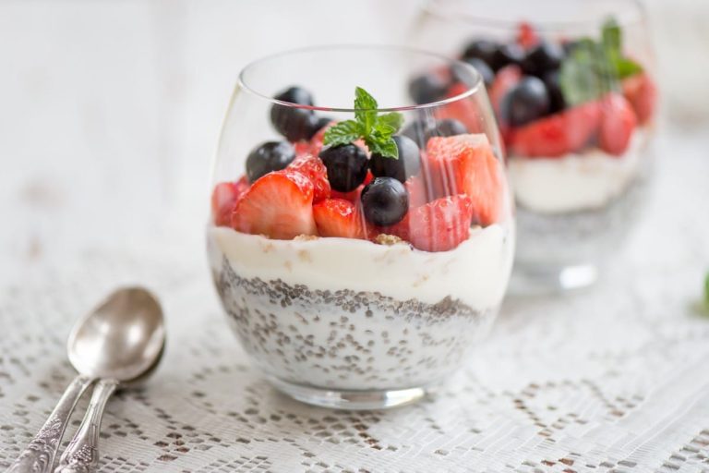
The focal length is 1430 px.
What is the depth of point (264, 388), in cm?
45.8
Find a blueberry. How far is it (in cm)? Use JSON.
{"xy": [344, 166], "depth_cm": 40.5}
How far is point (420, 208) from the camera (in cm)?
40.6
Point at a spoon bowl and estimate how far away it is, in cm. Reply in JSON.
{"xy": [119, 336], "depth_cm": 46.3}
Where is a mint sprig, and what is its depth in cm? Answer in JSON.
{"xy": [595, 66], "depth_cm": 51.5}
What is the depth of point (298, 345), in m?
0.42
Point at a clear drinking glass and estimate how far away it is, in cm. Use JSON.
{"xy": [359, 224], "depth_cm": 40.4}
